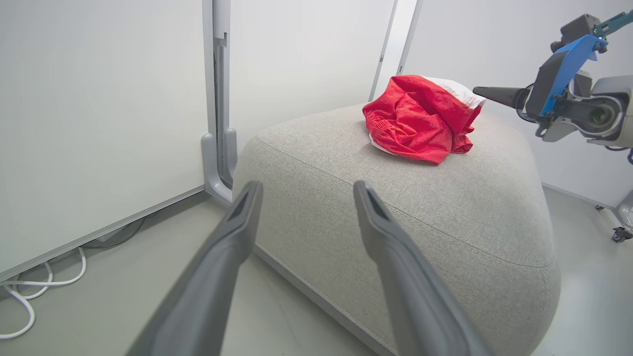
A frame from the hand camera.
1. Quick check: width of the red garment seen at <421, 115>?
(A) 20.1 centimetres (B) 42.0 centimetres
(A)
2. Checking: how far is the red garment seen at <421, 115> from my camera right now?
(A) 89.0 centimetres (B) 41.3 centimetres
(B)
